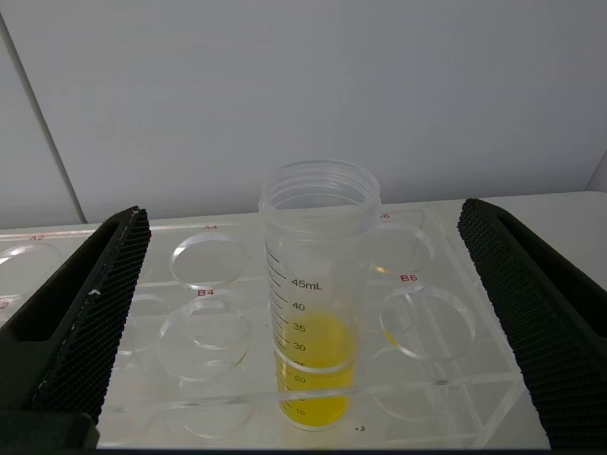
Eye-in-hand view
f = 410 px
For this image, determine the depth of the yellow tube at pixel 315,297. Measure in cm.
~10.6 cm
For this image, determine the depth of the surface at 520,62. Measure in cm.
~27.2 cm
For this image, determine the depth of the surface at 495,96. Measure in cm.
~28.4 cm
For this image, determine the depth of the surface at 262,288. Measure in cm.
~22.7 cm
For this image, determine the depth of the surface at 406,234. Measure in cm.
~28.0 cm
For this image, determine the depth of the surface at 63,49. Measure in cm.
~22.1 cm
